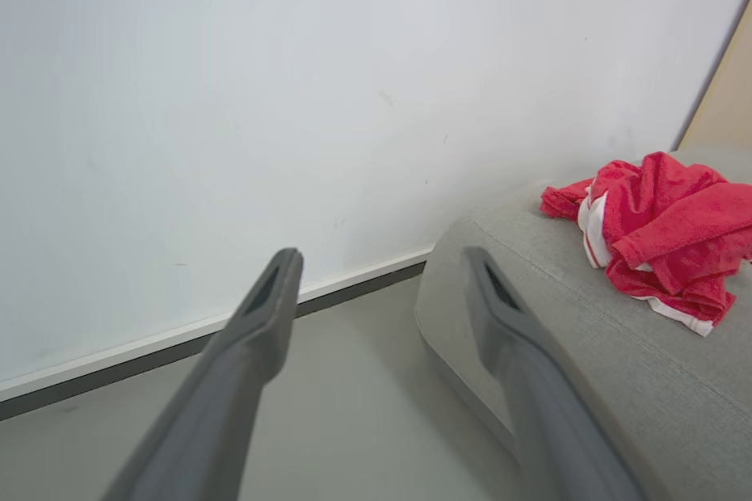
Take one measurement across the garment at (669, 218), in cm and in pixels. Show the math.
True span: about 15.9 cm
Edge pixels: (630, 295), (698, 164)
Span in pixels = sqrt((698 - 630)^2 + (295 - 164)^2) = 148 px
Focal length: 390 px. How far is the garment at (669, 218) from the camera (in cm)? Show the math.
Depth = focal length * true span / span in pixels = 390 * 15.9 / 148 = 41.9 cm
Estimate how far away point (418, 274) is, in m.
0.973
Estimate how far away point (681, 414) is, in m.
0.361
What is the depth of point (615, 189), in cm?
44.6
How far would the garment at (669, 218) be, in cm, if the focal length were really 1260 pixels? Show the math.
Depth = focal length * true span / span in pixels = 1260 * 15.9 / 148 = 135.4 cm
